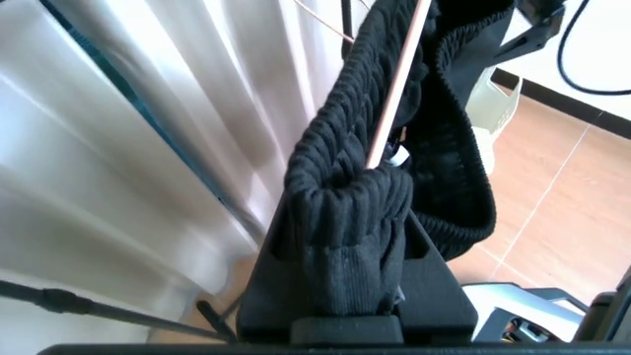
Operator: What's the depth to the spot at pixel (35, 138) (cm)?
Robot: 55.0
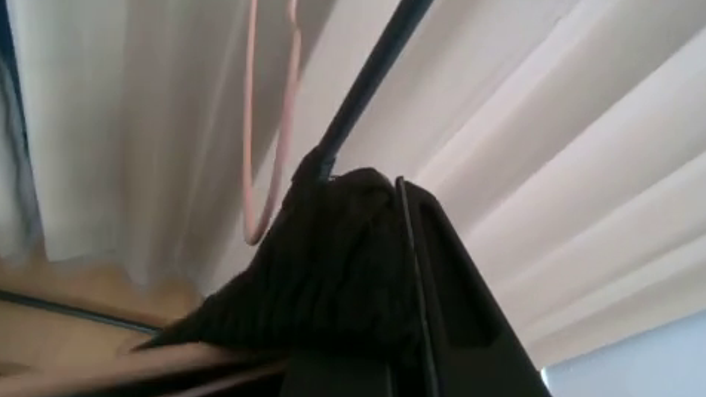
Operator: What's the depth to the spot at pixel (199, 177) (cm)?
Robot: 88.3
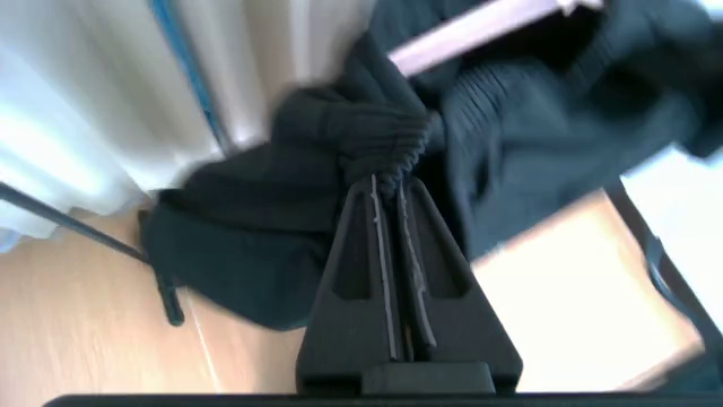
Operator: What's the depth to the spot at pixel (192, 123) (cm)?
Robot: 91.8
